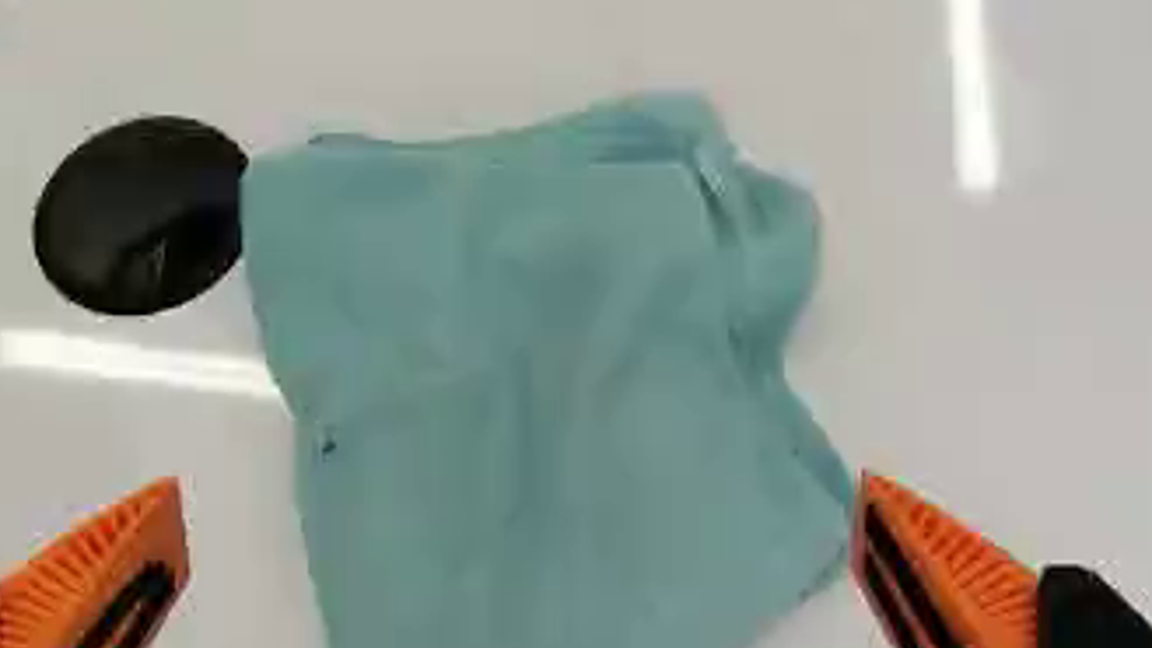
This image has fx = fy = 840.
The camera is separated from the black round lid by 33.5 centimetres.
